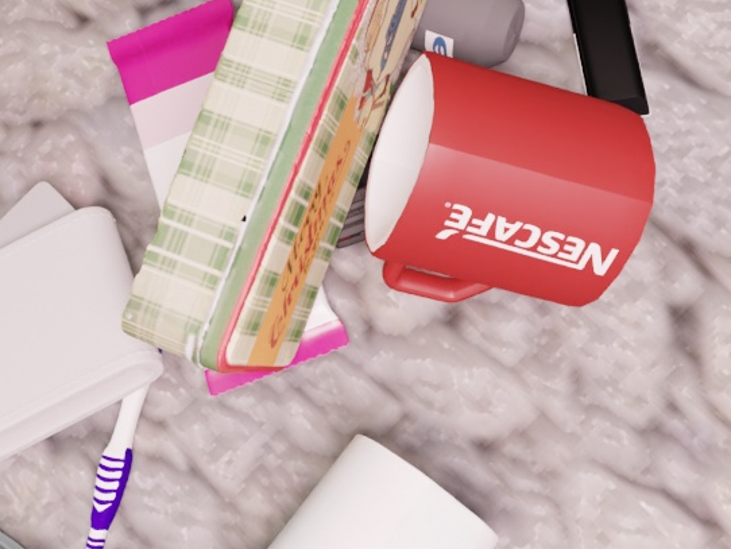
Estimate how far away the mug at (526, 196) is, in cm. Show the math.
Endpoints: (367, 179), (655, 179)
True span ≈ 12.4 cm
Apparent span = 655 - 367 = 288 px
Focal length ≈ 1240 px
Distance = focal length * true span / apparent span = 1240 * 12.4 / 288 = 53.4 cm
